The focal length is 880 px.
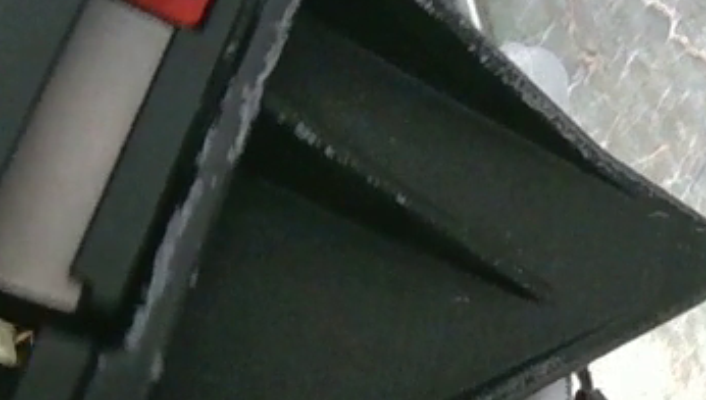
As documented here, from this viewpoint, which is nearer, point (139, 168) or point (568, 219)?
point (139, 168)

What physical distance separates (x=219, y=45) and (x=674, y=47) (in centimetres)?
24.0

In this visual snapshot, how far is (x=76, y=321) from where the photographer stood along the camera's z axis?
0.275 feet

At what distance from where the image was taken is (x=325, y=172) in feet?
0.33

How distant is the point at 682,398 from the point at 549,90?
0.13m

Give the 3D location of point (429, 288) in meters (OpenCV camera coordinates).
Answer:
(0.009, 0.011, 0.108)

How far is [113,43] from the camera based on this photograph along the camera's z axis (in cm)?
8.9

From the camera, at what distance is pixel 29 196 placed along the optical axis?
0.08 metres

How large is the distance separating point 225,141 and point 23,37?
0.060 ft

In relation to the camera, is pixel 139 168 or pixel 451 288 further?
pixel 451 288

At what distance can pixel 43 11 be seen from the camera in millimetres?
82

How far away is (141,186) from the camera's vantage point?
86 mm

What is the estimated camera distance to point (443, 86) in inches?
4.47

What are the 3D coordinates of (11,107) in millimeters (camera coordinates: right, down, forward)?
(-26, -7, 80)

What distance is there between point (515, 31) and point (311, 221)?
0.911ft

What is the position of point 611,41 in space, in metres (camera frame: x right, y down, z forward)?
(0.094, -0.058, 0.320)

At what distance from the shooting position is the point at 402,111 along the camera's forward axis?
0.363 feet

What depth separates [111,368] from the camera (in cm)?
8.2
